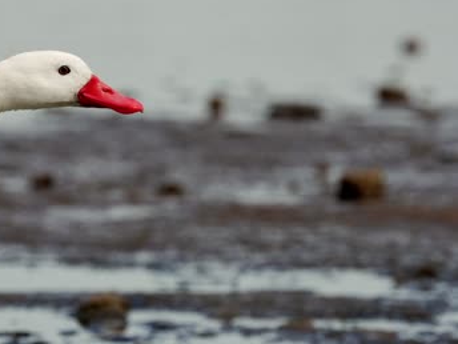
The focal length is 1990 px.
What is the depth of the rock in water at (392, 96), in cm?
2146.9
